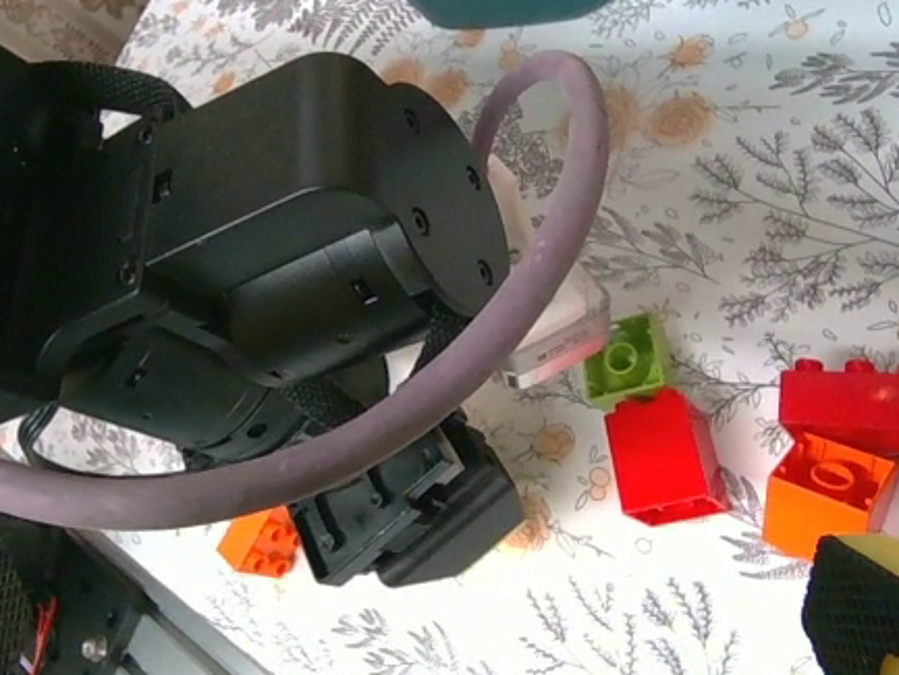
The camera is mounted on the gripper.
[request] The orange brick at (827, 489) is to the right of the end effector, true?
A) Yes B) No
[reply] A) Yes
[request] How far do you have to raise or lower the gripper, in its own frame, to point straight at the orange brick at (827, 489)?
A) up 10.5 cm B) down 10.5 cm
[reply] B) down 10.5 cm
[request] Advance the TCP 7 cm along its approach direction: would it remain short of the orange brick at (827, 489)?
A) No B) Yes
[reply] B) Yes
